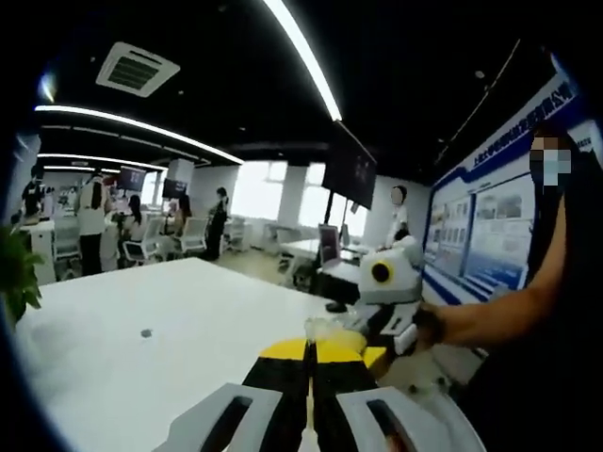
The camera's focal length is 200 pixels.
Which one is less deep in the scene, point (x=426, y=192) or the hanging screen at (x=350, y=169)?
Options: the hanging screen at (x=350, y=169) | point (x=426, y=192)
the hanging screen at (x=350, y=169)
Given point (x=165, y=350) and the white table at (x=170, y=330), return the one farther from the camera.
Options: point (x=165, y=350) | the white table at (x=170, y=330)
the white table at (x=170, y=330)
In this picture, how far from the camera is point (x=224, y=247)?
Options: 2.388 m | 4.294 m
4.294 m
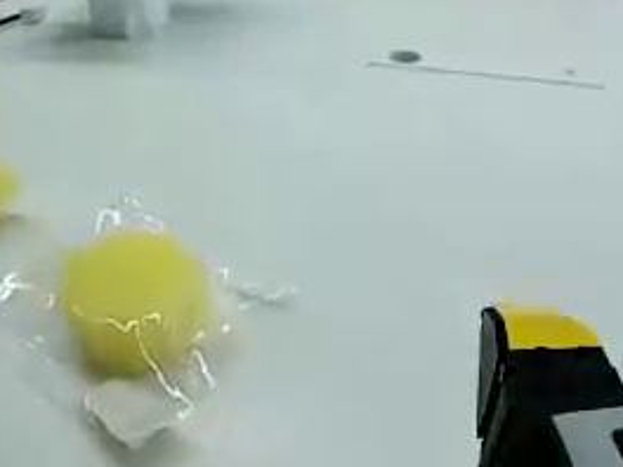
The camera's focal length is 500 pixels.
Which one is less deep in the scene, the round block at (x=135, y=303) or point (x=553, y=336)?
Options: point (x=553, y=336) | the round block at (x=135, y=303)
point (x=553, y=336)
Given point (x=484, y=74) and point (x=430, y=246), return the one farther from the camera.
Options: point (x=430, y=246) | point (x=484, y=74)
point (x=484, y=74)
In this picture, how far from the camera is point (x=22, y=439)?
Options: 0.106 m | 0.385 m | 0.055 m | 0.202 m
0.202 m
